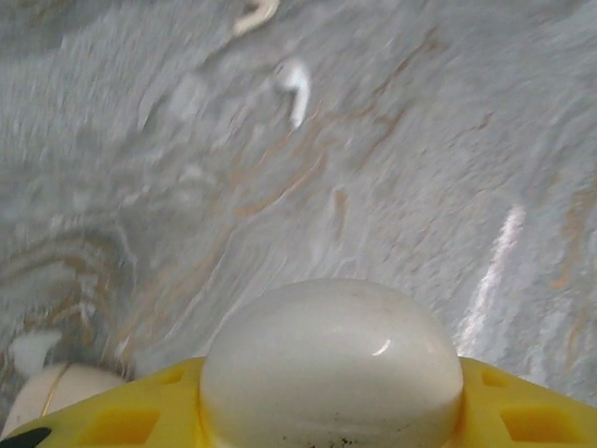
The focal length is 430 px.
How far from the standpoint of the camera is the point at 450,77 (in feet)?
0.72

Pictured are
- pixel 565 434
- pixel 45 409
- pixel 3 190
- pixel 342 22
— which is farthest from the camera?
pixel 342 22

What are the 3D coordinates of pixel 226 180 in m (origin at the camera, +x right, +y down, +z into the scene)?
(-0.034, -0.021, 0.206)

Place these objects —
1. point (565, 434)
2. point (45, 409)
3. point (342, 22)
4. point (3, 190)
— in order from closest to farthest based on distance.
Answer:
point (565, 434) < point (45, 409) < point (3, 190) < point (342, 22)

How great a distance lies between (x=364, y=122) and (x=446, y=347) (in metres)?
0.16

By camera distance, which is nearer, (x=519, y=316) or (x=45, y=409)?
(x=45, y=409)

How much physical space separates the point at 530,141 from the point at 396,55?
0.08m

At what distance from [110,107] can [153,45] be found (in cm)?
3.7

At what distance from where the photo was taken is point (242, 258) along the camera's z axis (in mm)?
200

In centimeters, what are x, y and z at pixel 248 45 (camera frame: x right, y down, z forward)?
(-2.5, -9.0, 21.6)

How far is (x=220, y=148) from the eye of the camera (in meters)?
0.21

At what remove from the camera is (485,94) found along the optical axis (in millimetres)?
218

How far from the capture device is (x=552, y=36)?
0.23m

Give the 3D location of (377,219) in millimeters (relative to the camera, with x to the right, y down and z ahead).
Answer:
(38, -2, 206)

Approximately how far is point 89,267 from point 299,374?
6.36 inches

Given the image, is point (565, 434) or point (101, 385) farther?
point (101, 385)

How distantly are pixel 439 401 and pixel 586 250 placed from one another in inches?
7.39

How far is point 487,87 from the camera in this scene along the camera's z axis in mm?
219

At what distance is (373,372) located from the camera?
65 mm

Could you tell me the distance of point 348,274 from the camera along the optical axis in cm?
20.2

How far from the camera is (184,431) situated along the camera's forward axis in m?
0.06

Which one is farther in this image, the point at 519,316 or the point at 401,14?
the point at 401,14
